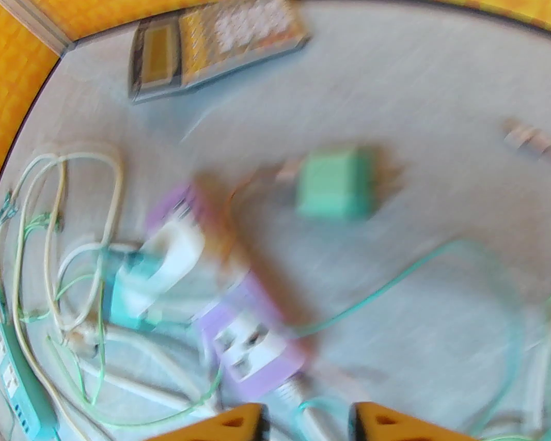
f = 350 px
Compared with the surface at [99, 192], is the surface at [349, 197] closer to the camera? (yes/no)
Yes.
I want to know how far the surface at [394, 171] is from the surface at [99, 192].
0.290 m.
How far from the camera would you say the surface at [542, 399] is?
0.149 m.
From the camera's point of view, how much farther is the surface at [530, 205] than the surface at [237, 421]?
0.120 m.
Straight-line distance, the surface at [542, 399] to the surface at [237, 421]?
0.211 m.
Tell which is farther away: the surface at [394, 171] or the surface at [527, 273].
The surface at [394, 171].
